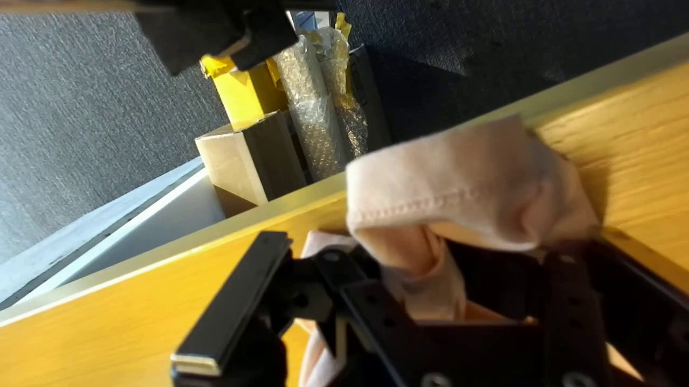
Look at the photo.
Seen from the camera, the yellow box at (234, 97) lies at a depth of 61.3 centimeters.
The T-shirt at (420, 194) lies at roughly 11.7 centimeters from the camera.
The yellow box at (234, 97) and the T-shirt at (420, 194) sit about 55.3 centimeters from each other.
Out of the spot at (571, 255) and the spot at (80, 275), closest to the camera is the spot at (571, 255).
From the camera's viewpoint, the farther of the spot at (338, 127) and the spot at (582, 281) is the spot at (338, 127).
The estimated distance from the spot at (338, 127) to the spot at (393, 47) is 26.9 centimeters.
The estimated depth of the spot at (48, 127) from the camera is 117.8 centimeters.
